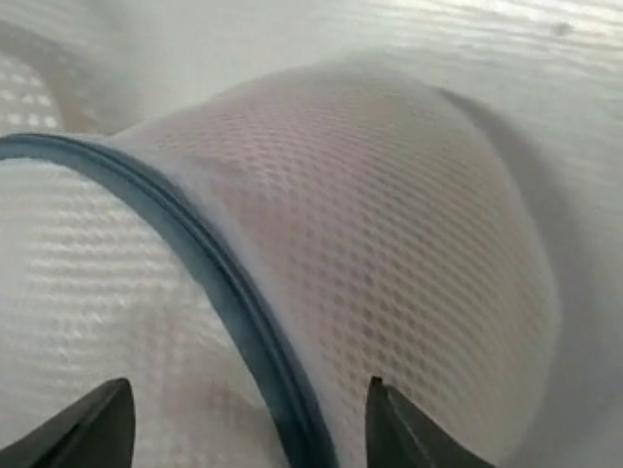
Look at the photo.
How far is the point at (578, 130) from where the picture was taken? Roughly 24.7 centimetres
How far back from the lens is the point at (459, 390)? Roughly 18.0 centimetres
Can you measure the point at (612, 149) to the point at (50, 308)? Roughly 17.5 centimetres
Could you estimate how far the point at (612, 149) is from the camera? Roughly 24.1 centimetres
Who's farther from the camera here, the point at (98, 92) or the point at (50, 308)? The point at (98, 92)
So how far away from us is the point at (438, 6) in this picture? Roughly 27.1 centimetres
